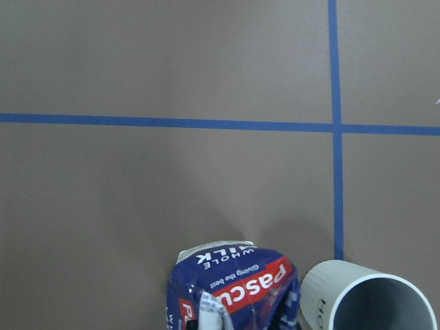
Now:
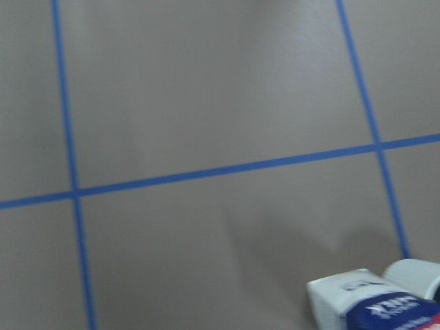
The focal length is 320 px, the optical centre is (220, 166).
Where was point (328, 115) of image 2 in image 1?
[288, 81]
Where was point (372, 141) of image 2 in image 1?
[331, 121]
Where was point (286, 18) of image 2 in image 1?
out of view
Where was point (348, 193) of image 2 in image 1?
[289, 172]
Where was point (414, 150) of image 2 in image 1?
[376, 141]
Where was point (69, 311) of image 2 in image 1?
out of view
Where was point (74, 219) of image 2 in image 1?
out of view
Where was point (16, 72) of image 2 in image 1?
out of view
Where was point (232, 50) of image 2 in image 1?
out of view
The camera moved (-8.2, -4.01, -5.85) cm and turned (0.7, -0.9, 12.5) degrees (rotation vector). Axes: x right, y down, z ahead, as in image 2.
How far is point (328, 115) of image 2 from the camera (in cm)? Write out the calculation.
Same point in image 1: (288, 81)
Lens distortion: small
With the camera's turn undone = (288, 81) rotated by (-0.7, 0.9, -12.5) degrees = (273, 72)
Shift in x = 273 - 328 = -55 px
Pixels from centre = 273 - 220 = 53 px
Depth = (focal length * move right - pixels from centre * move ahead) / shift = (320 * (-8.2) - 53 * (-5.85)) / (-55) = (-2624 - (-310.05)) / (-55) = -2313.95 / (-55) = 42.1 cm
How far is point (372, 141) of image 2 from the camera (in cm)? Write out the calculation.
Same point in image 1: (331, 121)
Lens distortion: small
With the camera's turn undone = (331, 121) rotated by (-0.7, 0.9, -12.5) degrees = (324, 101)
Shift in x = 324 - 372 = -48 px
Pixels from centre = 324 - 220 = 104 px
Depth = (focal length * move right - pixels from centre * move ahead) / shift = (320 * (-8.2) - 104 * (-5.85)) / (-48) = (-2624 - (-608.4)) / (-48) = -2015.6 / (-48) = 42.0 cm
